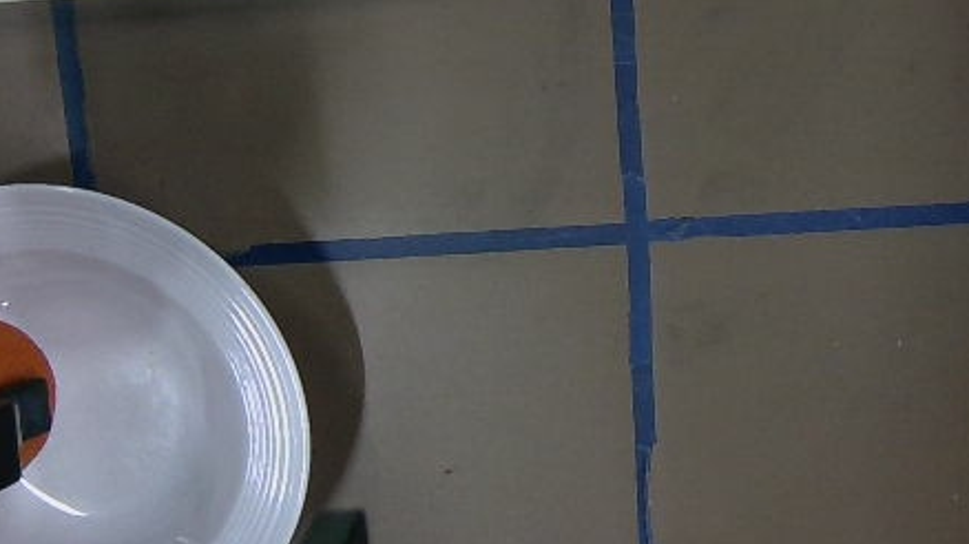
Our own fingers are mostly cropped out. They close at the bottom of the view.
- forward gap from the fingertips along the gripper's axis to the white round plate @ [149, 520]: 0.302 metres
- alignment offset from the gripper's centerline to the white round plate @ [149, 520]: Left 0.222 metres and down 0.139 metres
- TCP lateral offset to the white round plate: Left 0.222 metres
